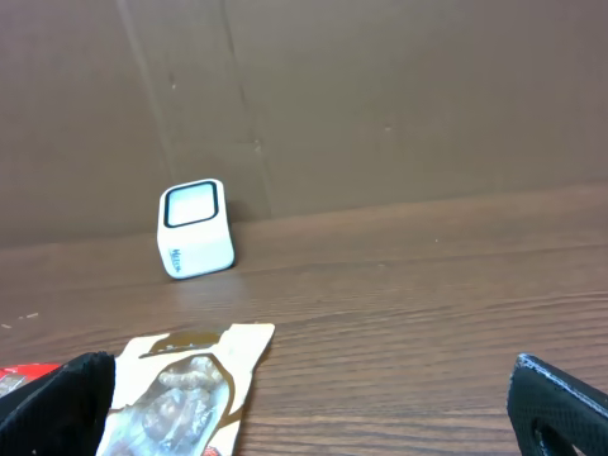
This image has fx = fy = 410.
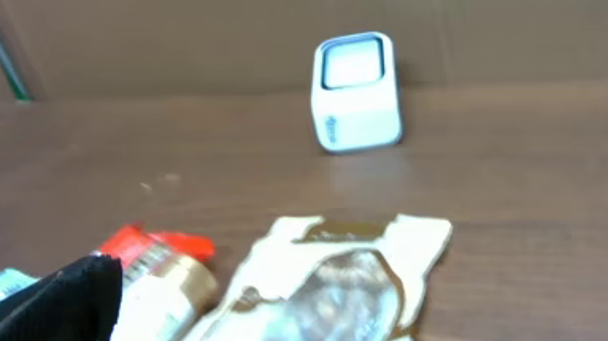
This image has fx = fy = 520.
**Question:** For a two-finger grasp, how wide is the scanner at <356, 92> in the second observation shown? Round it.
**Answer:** Approx. 9cm.

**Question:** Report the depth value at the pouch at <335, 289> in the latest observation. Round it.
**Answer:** Approx. 34cm.

